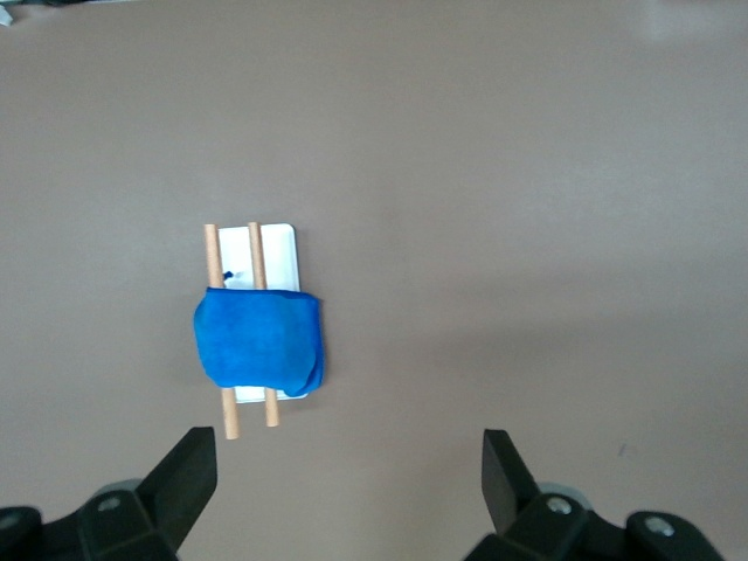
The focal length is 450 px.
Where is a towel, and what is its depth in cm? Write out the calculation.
Pixel: (258, 338)
Edge pixels: (197, 340), (322, 344)
Span in pixels = √((322 - 197)² + (344 - 340)²) = 125 px
Actual span ≈ 15.5 cm
Distance = focal length · actual span / span in pixels = 450 · 15.5 / 125 = 55.8 cm
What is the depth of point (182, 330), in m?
0.626
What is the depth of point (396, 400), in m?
0.643
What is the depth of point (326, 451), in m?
0.645
